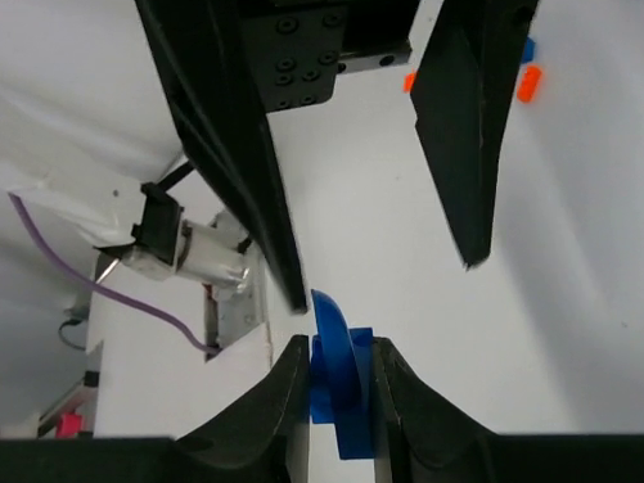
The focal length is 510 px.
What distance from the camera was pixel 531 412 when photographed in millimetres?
294

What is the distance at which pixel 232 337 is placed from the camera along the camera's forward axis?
0.583 metres

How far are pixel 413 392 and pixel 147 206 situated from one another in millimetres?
476

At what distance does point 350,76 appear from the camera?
56.6cm

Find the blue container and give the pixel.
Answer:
(342, 391)

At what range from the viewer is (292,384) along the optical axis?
0.102 m

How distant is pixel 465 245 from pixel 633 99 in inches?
8.14

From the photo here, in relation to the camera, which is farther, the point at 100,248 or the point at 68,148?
the point at 100,248

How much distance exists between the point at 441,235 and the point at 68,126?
27.36 inches

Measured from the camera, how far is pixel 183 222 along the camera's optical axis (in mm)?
578

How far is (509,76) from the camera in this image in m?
0.153

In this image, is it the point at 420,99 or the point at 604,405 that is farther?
the point at 604,405

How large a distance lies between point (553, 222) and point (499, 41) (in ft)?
0.677

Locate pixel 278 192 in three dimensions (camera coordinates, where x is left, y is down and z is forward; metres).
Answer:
(0.012, -0.014, 0.148)

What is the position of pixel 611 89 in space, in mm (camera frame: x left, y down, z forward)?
(-186, -98, 319)

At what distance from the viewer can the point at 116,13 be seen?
72.1cm

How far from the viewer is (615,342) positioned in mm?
270

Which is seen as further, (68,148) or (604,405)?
(68,148)
